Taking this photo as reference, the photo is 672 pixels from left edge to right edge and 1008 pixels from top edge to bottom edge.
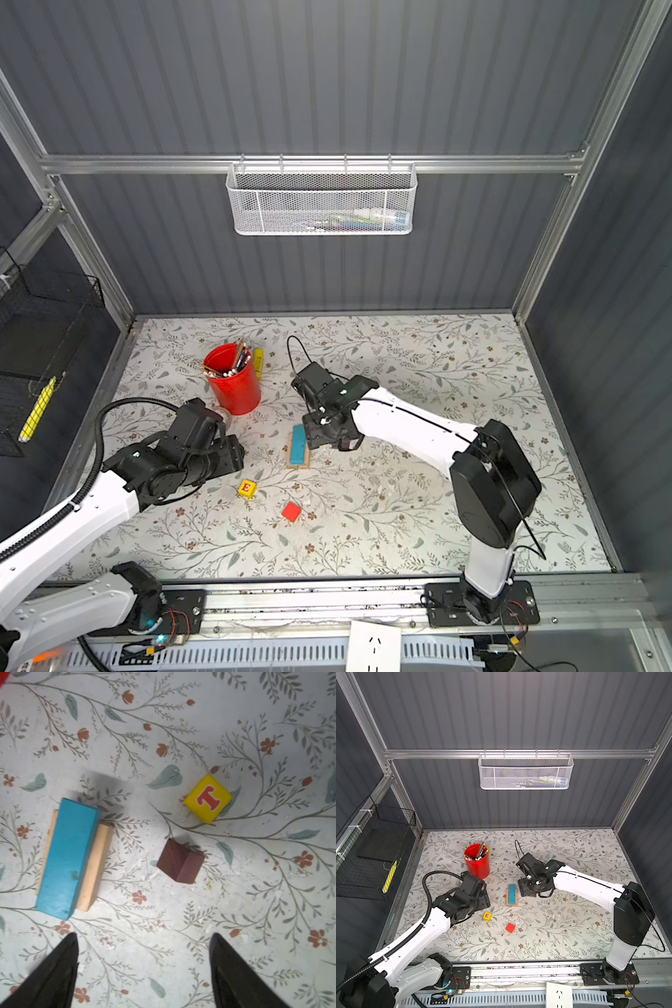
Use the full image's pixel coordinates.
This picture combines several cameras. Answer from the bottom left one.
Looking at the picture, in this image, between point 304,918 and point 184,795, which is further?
point 304,918

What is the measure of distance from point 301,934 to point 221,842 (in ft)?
0.385

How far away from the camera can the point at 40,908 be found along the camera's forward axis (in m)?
0.143

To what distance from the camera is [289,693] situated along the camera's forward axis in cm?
18.2

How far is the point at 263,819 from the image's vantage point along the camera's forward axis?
193 millimetres

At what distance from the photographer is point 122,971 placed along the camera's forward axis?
0.199m

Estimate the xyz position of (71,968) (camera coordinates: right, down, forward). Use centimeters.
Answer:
(-3.9, 4.9, 7.3)

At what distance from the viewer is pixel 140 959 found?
7.85 inches

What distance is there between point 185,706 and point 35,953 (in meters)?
0.283

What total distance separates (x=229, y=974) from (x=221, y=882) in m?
0.119

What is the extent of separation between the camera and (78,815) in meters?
0.137

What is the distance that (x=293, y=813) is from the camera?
0.636 ft

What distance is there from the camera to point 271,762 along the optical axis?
0.615 feet

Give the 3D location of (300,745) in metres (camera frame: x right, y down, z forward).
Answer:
(0.119, -0.081, 0.188)

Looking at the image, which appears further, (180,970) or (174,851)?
(180,970)

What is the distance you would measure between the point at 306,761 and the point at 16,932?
33.2 cm

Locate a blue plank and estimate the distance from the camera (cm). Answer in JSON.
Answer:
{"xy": [68, 858], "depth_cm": 14.0}

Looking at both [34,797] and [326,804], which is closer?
[34,797]
